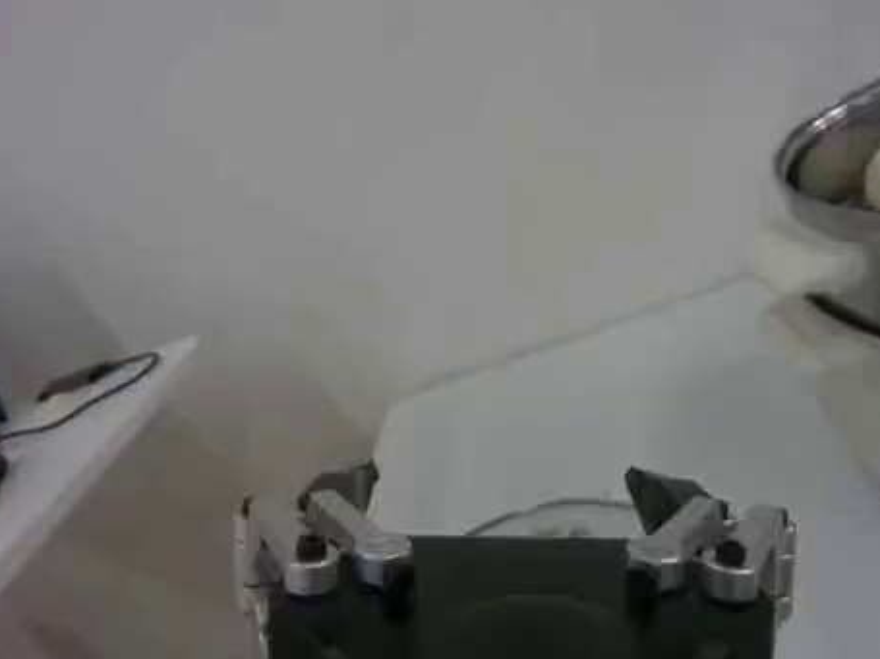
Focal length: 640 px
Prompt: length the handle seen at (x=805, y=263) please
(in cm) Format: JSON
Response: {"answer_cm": 6.1}

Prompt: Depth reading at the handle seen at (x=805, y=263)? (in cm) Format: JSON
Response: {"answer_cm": 34.1}

